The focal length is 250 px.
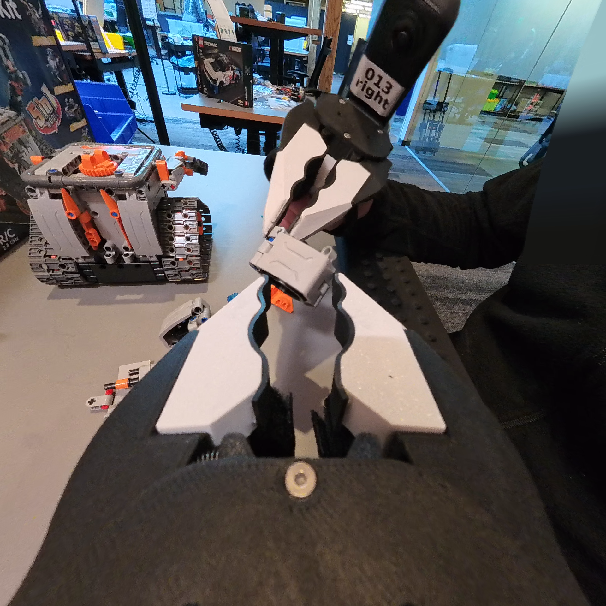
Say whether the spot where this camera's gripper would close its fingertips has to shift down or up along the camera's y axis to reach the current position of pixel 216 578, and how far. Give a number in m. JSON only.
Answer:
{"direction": "down", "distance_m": 0.057}

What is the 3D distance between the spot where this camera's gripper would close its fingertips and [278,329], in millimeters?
122

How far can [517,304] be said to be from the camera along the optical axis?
0.907 ft

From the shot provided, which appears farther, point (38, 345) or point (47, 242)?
point (47, 242)

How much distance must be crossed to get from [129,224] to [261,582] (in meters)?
0.27

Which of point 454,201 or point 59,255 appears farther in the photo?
point 454,201

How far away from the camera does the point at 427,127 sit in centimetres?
367.9

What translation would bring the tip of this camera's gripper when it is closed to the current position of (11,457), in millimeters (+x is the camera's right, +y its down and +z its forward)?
(-192, 117, 16)

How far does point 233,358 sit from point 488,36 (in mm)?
4676

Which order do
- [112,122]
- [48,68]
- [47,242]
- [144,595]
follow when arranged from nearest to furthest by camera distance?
[144,595] → [47,242] → [48,68] → [112,122]

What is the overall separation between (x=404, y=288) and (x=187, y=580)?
30.1cm

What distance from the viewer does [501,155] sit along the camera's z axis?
3493 millimetres

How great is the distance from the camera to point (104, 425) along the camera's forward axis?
6.2cm

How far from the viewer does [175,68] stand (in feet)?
12.57

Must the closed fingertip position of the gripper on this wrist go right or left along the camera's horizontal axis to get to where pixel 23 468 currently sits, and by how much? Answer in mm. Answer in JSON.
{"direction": "left", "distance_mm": 180}

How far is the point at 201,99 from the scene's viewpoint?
1.47 m

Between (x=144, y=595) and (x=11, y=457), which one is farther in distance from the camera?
(x=11, y=457)

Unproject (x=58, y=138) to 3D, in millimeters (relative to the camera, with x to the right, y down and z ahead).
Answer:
(-337, -227, 350)

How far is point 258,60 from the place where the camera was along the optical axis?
11.037ft

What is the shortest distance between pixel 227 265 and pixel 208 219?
3.38 inches

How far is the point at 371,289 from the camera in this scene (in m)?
0.29

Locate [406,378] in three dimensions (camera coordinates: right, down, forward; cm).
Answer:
(3.0, 2.2, 7.4)

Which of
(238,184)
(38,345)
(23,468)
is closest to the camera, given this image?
(23,468)

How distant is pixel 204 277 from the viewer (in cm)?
28.8

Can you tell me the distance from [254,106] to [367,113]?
165.1 centimetres

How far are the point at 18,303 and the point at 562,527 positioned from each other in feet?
1.64

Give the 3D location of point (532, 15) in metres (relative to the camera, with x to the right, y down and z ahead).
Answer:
(2.308, -2.882, 2.553)
